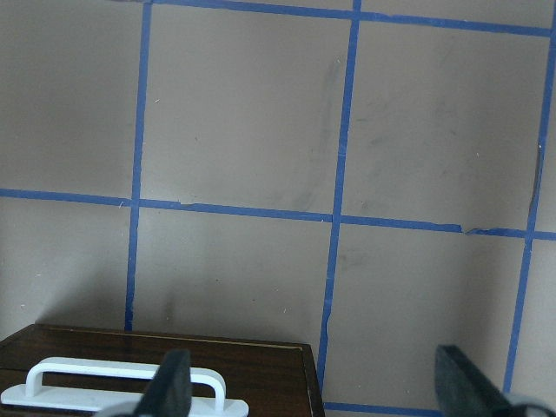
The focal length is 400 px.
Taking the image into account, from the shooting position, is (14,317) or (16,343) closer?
(16,343)

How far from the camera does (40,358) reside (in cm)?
41.3

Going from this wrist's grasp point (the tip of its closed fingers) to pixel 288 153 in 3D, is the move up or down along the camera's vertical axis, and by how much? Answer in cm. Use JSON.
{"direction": "up", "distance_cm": 12.4}

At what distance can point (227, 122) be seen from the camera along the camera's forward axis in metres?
0.483

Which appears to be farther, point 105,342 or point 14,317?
point 14,317

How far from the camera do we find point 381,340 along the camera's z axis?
1.663ft

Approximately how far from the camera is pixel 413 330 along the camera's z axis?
0.506 meters

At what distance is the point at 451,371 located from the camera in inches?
5.13

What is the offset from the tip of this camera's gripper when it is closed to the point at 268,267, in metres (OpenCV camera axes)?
(-0.030, 0.016, 0.339)

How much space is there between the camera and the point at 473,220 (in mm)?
495

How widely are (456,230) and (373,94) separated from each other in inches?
7.72

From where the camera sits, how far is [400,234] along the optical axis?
1.628ft

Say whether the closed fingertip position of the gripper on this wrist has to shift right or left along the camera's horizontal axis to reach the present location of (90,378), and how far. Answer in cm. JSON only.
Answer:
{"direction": "left", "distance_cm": 19.7}

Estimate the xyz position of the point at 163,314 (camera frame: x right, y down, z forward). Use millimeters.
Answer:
(-149, 135, 502)

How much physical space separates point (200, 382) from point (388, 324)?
0.260 metres

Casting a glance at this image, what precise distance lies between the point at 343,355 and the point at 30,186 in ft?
1.443

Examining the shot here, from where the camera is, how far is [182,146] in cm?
48.5

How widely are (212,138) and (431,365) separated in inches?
15.58

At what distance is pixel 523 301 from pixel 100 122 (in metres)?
0.568

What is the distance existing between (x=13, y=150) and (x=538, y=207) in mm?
646

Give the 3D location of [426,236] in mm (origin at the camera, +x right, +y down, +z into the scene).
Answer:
(177, 38, 497)

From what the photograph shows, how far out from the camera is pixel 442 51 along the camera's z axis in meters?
0.478

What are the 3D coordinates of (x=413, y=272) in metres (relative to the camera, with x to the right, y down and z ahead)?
(0.163, 0.083, 0.500)

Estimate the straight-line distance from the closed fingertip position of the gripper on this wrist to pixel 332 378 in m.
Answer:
0.388
